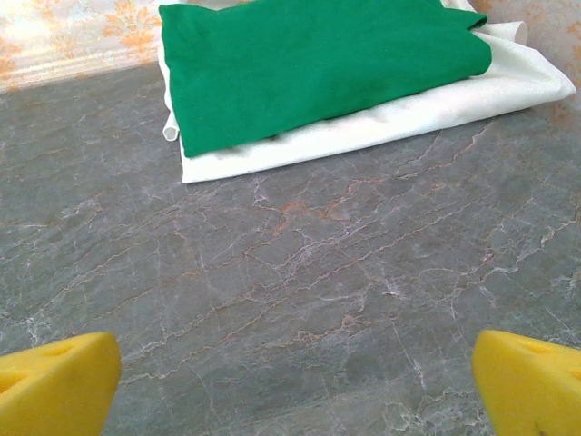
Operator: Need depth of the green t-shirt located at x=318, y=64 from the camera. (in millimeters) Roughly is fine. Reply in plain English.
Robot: About 278mm.
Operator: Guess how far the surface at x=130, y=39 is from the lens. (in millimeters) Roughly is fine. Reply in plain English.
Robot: 377mm from the camera.
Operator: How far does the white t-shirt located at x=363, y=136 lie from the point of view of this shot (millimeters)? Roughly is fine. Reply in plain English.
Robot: I'd estimate 252mm.
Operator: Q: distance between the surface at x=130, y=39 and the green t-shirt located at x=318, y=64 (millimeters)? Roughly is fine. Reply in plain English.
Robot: Somewhere around 229mm.
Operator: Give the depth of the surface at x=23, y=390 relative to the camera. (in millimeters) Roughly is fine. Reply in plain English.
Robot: Somewhere near 65mm.
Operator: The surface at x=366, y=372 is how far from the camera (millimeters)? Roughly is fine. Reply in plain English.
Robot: I'd estimate 155mm.
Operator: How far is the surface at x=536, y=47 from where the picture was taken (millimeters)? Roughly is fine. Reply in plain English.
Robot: About 326mm.
